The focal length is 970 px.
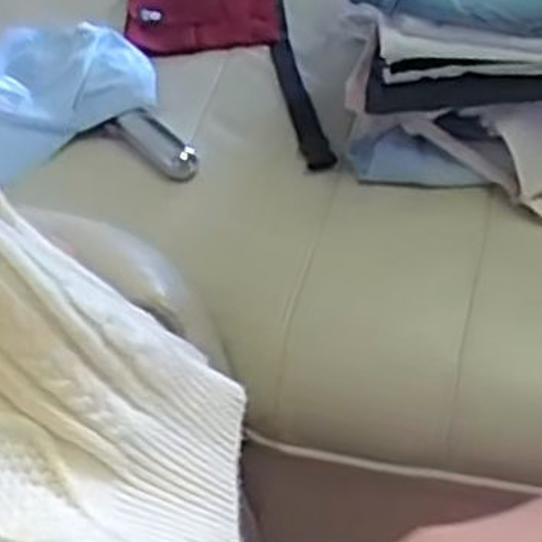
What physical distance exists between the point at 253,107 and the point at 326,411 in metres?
0.35

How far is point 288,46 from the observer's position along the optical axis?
111.1 centimetres

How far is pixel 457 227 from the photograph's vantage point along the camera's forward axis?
2.971 ft

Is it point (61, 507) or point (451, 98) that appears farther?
point (451, 98)

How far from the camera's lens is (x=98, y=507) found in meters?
0.49

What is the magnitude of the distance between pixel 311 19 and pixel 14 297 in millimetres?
748

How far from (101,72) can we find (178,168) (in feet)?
0.49

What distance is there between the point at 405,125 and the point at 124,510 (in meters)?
0.53

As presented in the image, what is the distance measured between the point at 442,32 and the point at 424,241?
0.642 ft

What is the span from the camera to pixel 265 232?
93.9 cm

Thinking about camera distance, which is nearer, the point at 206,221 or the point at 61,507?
the point at 61,507

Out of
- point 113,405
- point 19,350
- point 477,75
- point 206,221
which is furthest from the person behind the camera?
point 206,221

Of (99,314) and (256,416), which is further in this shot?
(256,416)

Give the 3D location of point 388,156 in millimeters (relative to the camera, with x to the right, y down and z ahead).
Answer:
(115, -112, 937)

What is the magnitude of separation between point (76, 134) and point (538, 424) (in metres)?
0.55

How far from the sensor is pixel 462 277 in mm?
880

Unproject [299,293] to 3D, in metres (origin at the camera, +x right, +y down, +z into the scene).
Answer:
(0.027, 0.020, 0.908)

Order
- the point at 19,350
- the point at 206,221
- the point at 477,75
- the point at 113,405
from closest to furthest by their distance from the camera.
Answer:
the point at 19,350
the point at 113,405
the point at 477,75
the point at 206,221

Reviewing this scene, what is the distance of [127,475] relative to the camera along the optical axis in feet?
1.69

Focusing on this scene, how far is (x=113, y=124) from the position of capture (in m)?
1.03

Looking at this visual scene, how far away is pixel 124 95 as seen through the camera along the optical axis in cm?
103.2

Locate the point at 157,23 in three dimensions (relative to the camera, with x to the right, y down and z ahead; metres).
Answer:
(-0.134, -0.294, 1.167)

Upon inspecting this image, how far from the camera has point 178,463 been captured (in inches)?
21.41
